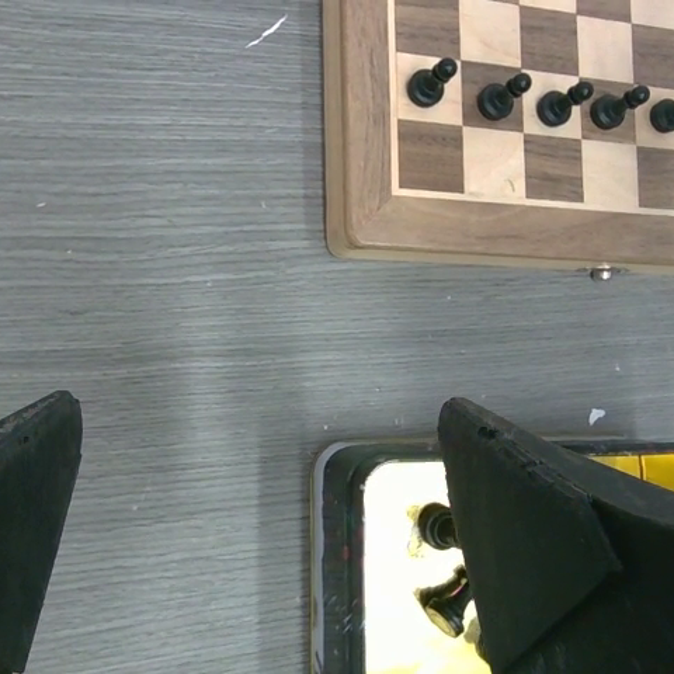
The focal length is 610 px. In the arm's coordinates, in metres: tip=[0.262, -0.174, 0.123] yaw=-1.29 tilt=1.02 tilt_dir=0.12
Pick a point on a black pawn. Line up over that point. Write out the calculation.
Black pawn: pixel (667, 115)
Where the gripper would land: (196, 415)
Error right in the image: about 0.211 m
Error up in the image: about 0.138 m
Image right, in the arm's axes = (cos(yaw), sin(yaw)) = (cos(-1.29), sin(-1.29)) = (0.277, -0.961)
Image up, in the arm's axes = (-sin(yaw), cos(yaw)) = (0.961, 0.277)
Move = error right * image right + error up * image up = 0.211 * (0.277, -0.961) + 0.138 * (0.961, 0.277) = (0.191, -0.165) m
Goal = tip + move = (0.262, -0.174) + (0.191, -0.165) = (0.453, -0.339) m
Distance to move = sqrt(0.191^2 + (-0.165)^2) = 0.252 m
Lined up before moving (within 0.02 m)? 0.252 >= 0.02, so no
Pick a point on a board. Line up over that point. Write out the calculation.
Board: pixel (455, 188)
Where the gripper would land: (196, 415)
Error right in the image: about 0.106 m
Error up in the image: about 0.096 m
Image right, in the arm's axes = (cos(yaw), sin(yaw)) = (cos(-1.29), sin(-1.29)) = (0.277, -0.961)
Image up, in the arm's axes = (-sin(yaw), cos(yaw)) = (0.961, 0.277)
Move = error right * image right + error up * image up = 0.106 * (0.277, -0.961) + 0.096 * (0.961, 0.277) = (0.122, -0.075) m
Goal = tip + move = (0.262, -0.174) + (0.122, -0.075) = (0.384, -0.249) m
Distance to move = sqrt(0.122^2 + (-0.075)^2) = 0.143 m
Lined up before moving (within 0.02 m)? 0.143 >= 0.02, so no
